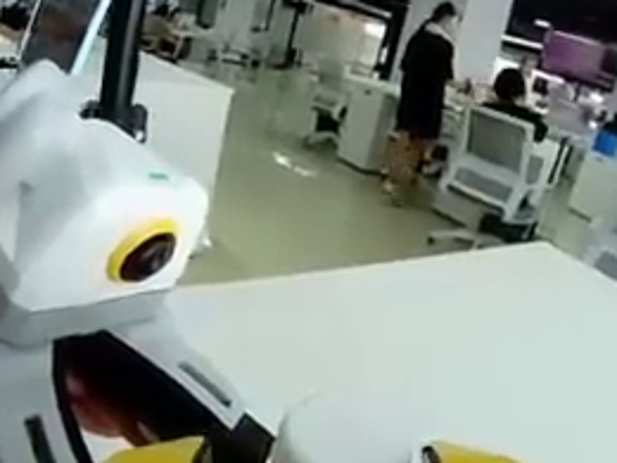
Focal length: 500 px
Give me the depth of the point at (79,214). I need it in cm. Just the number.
12.5

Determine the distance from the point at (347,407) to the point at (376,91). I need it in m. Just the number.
4.205

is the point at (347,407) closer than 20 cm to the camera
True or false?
True.

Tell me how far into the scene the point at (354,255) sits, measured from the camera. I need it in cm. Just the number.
259.1

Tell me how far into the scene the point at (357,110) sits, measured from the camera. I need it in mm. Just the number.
4224

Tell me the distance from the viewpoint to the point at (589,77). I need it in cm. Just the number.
300.2

